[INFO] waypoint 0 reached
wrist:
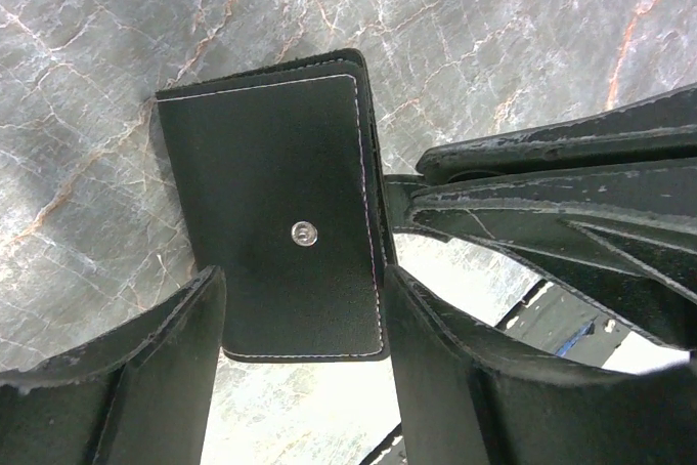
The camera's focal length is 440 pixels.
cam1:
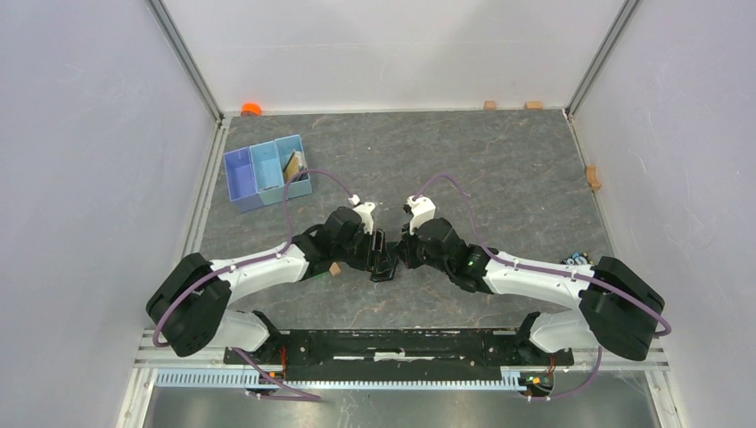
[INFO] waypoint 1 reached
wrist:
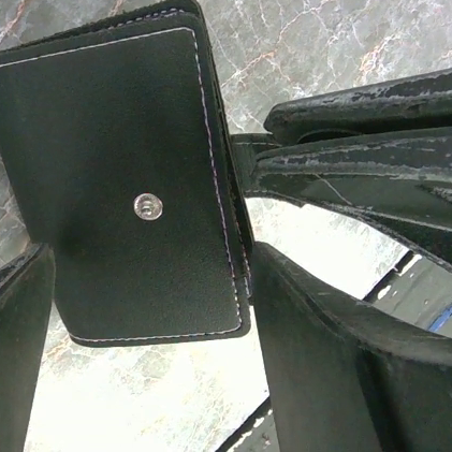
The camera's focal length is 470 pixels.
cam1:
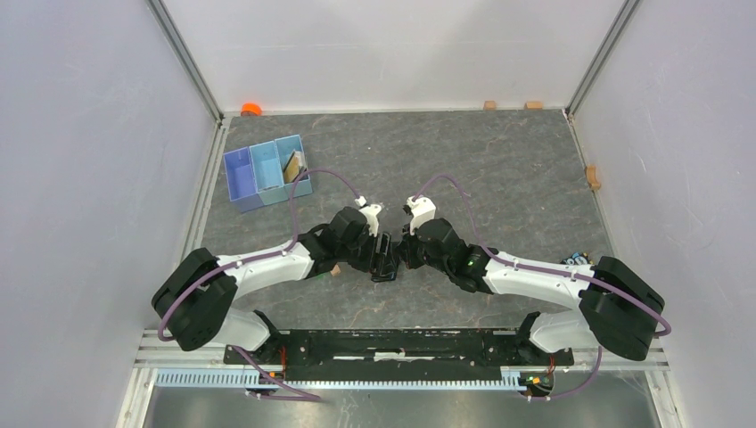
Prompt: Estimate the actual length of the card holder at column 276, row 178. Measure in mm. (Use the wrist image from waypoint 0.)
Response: 102

